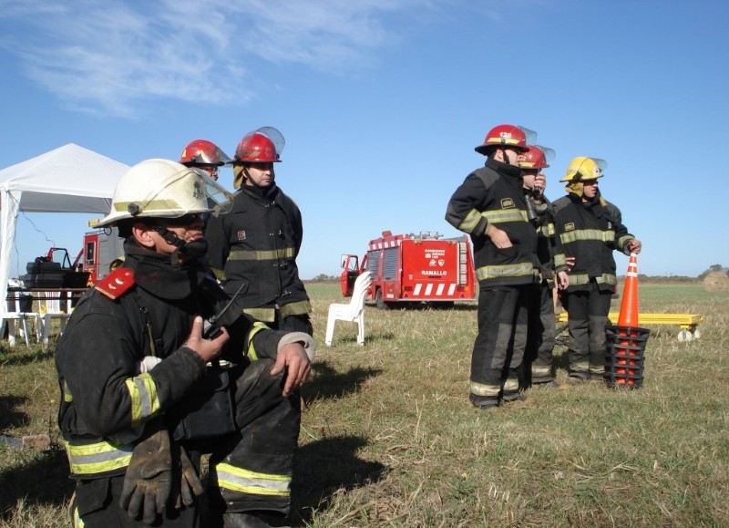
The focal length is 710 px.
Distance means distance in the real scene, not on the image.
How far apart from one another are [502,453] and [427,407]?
1.55m

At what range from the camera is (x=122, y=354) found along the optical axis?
259 centimetres

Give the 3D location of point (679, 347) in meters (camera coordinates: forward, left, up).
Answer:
(9.84, -4.36, -1.16)

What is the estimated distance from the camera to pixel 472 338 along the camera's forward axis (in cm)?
1116

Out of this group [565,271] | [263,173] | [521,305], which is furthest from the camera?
[565,271]

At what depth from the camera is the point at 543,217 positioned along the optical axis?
7.65 metres

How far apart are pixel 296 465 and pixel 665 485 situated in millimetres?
2176

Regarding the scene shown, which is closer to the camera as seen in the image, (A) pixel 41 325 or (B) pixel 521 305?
(B) pixel 521 305

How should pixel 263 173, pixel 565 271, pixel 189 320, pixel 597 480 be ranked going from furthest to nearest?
pixel 565 271 > pixel 263 173 > pixel 597 480 > pixel 189 320

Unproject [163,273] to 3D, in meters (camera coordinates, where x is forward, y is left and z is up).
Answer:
(2.82, 0.80, -0.04)

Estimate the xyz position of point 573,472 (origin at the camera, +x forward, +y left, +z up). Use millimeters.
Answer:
(4199, -1236, -1233)

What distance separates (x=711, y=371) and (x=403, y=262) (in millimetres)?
13929

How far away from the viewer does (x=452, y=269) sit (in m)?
21.6

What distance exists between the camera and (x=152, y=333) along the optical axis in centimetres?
284

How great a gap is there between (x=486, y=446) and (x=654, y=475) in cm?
106

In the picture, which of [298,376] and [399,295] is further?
[399,295]

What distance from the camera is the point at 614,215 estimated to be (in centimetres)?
795

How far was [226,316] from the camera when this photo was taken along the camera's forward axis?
3.16 m

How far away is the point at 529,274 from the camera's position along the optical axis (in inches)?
241

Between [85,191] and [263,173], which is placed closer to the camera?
[263,173]

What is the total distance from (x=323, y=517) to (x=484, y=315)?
9.95 feet

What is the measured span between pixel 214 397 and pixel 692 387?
563 cm

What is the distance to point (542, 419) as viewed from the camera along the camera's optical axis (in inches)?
223
